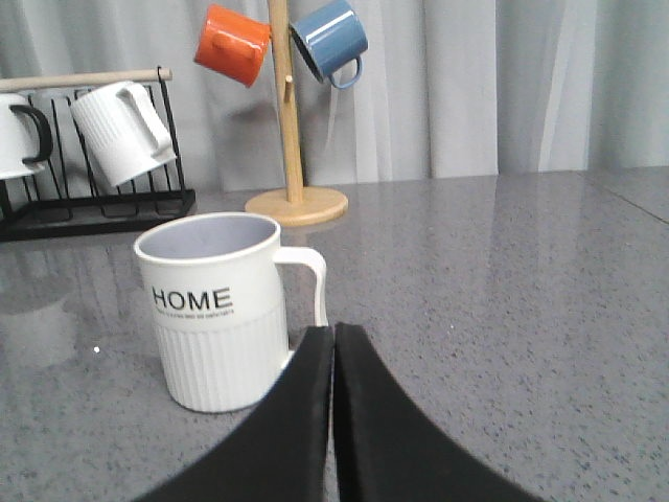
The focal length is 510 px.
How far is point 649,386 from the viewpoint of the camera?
29.8 cm

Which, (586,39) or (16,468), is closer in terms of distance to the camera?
(16,468)

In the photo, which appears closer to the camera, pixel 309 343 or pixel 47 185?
pixel 309 343

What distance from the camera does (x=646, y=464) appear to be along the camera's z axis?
244 millimetres

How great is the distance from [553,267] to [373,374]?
41.4cm

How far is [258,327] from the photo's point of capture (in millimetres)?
289

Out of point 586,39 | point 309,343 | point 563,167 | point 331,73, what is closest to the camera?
point 309,343

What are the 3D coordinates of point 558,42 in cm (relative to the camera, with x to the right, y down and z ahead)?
(29.5, -25.5, 67.4)

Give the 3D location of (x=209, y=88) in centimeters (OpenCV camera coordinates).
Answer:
(-17.0, -21.0, 72.2)

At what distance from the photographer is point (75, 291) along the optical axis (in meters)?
0.48

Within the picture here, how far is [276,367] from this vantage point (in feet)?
1.01

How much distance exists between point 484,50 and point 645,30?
20.6 centimetres

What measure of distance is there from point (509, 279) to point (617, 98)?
1.427 ft

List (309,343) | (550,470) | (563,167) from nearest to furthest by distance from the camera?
1. (309,343)
2. (550,470)
3. (563,167)

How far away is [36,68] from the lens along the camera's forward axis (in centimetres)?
71.5

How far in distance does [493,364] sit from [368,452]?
28.4cm

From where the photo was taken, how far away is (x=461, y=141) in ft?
2.41

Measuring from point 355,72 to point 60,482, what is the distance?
55.5cm

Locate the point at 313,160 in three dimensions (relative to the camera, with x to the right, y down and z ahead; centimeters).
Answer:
(-2.6, -11.5, 75.5)

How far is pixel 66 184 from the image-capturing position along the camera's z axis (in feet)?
2.26

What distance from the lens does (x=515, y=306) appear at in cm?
39.6

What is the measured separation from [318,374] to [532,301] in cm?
35.1
